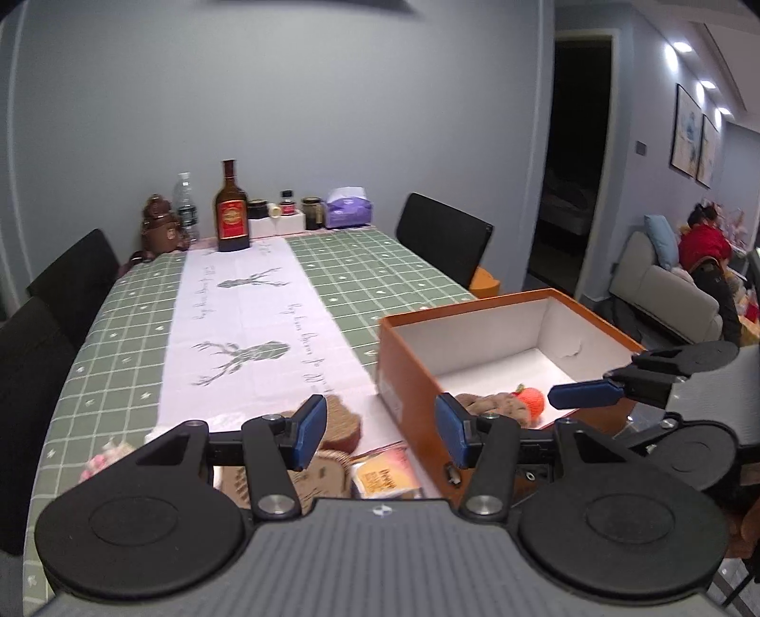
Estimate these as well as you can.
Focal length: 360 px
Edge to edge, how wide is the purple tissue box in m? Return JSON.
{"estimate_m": 0.156}
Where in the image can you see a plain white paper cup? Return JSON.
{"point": null}
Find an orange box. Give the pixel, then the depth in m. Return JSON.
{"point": [408, 374], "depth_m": 0.355}
